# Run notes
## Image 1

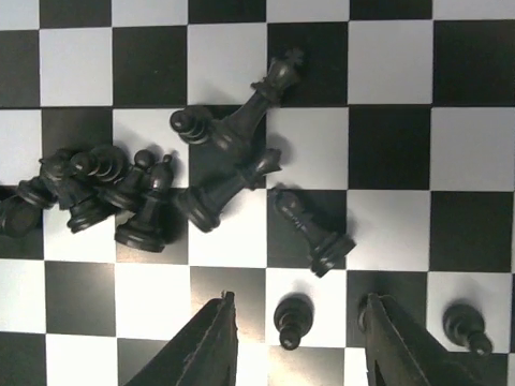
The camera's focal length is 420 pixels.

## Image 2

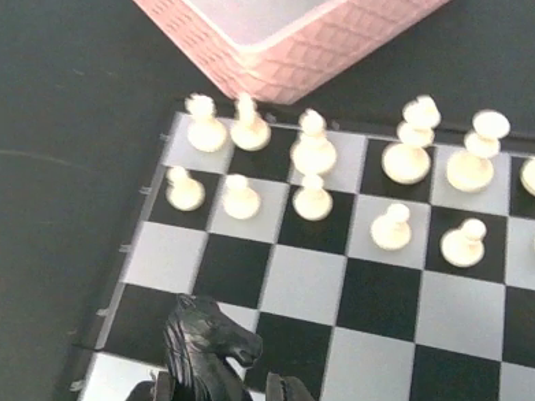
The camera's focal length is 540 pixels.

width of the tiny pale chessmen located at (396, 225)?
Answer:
1.6 cm
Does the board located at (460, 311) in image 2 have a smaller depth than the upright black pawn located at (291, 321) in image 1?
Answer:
no
